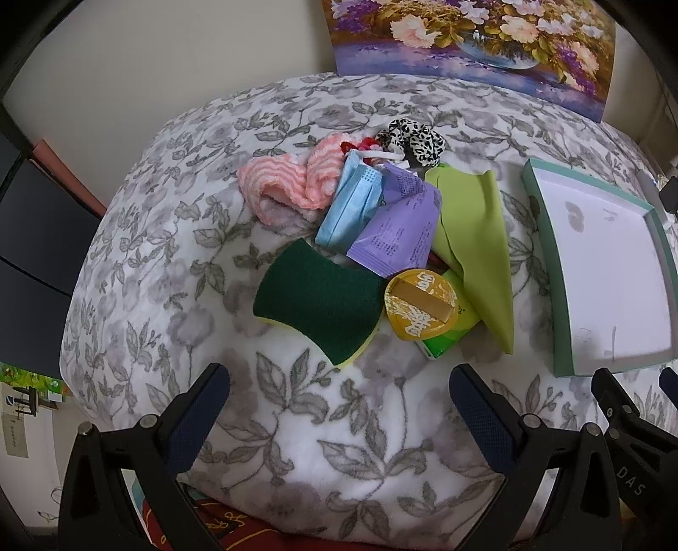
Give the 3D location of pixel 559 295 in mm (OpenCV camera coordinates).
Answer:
(188, 4, 161)

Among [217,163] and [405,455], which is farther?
[217,163]

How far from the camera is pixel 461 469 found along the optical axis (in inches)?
5.84

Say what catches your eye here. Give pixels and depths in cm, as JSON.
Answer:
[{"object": "tabletop", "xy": [140, 271], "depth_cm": 28.4}, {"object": "cloth", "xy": [479, 237], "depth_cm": 19.1}, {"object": "scrunchie", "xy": [413, 138], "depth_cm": 22.1}, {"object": "round lid", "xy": [422, 310], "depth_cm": 16.0}, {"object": "sponge", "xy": [318, 301], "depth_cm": 18.6}]

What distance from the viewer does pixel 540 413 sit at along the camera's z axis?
0.488 ft

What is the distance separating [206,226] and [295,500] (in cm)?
30.7

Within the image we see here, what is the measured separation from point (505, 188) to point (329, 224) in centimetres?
19.9

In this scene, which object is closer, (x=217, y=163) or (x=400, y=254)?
(x=400, y=254)

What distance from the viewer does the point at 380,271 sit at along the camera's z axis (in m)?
0.180

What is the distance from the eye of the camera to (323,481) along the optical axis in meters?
0.166

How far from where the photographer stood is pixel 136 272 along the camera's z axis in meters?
0.286

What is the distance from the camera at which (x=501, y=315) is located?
16.3cm

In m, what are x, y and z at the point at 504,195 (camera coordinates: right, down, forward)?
(0.177, -0.102, 0.223)

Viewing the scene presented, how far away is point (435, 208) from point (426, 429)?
170mm

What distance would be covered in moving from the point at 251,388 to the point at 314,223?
0.165 meters

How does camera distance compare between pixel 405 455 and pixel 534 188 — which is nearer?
pixel 405 455

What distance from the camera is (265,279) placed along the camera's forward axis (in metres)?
0.203

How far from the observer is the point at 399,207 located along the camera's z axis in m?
0.173
